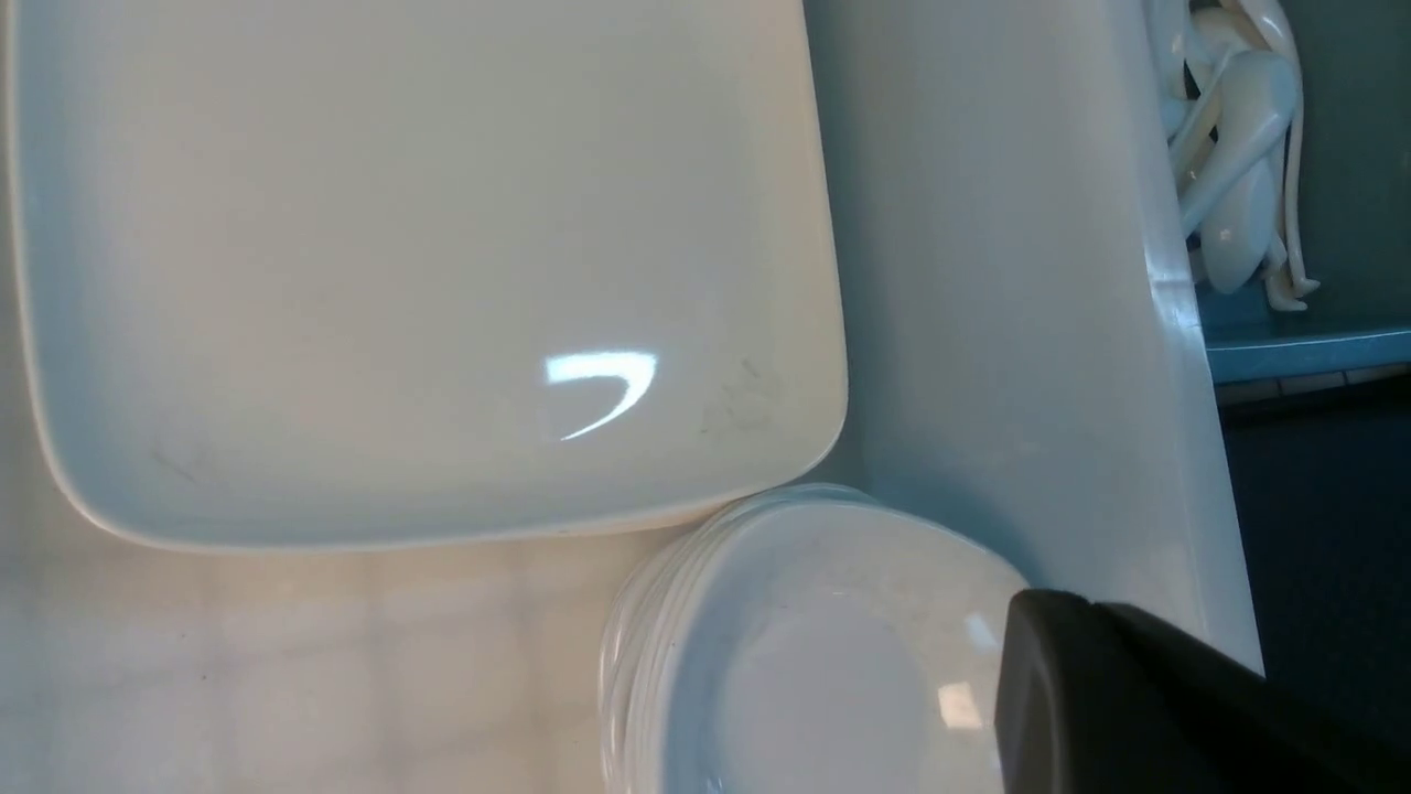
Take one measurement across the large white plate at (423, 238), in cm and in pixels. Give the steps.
Actual size ≈ 23.4 cm
Opposite edges: (20, 274), (835, 274)
Size in pixels = 835 - 20 = 815 px
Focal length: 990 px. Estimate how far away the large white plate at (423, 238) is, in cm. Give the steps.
Distance = focal length · actual size / size in pixels = 990 · 23.4 / 815 = 28.4 cm
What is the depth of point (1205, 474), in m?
0.272
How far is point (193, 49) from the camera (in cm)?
29.5
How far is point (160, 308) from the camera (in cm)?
28.4
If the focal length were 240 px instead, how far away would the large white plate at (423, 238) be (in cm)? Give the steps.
Distance = focal length · actual size / size in pixels = 240 · 23.4 / 815 = 6.9 cm
